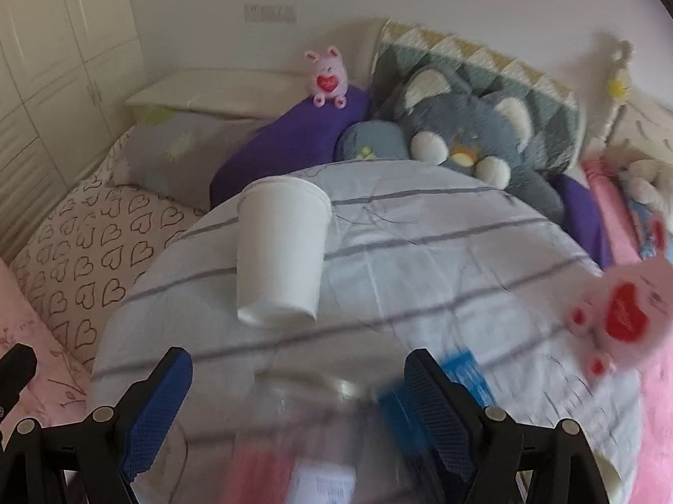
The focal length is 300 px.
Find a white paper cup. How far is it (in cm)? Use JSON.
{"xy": [280, 250], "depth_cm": 19.5}
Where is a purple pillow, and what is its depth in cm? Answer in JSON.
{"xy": [298, 137], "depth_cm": 63.3}
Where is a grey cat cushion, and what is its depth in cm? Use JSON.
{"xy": [475, 132], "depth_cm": 60.9}
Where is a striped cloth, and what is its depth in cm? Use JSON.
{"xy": [450, 250], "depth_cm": 25.7}
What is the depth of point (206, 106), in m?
0.987
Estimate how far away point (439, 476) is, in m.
0.119
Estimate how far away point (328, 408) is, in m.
0.134
